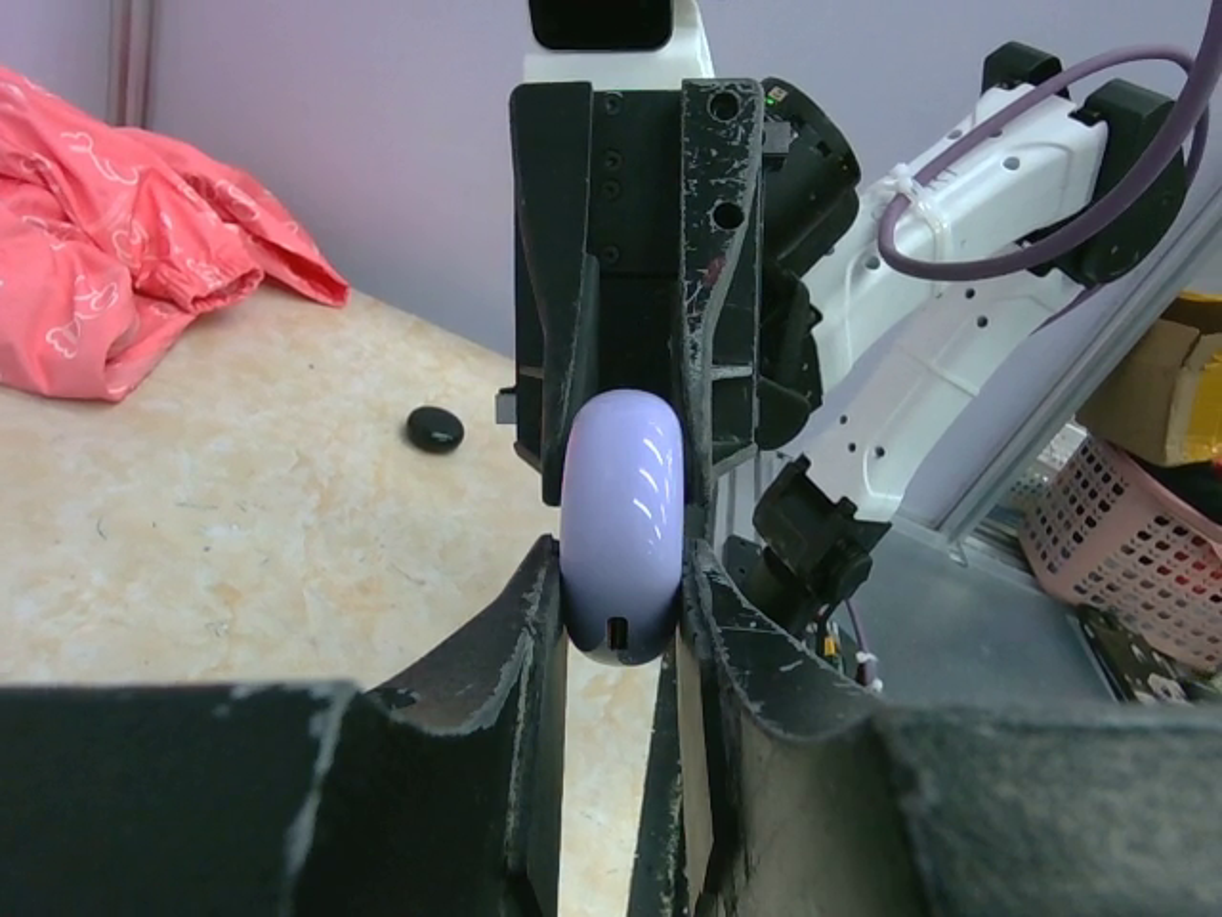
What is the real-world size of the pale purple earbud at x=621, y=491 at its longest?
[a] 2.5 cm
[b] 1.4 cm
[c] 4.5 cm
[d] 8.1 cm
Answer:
c
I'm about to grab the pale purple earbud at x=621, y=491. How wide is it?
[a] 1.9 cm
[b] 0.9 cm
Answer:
a
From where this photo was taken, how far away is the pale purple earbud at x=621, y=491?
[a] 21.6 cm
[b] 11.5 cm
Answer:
b
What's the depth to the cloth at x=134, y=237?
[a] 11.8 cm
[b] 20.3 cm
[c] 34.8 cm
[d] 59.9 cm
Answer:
d
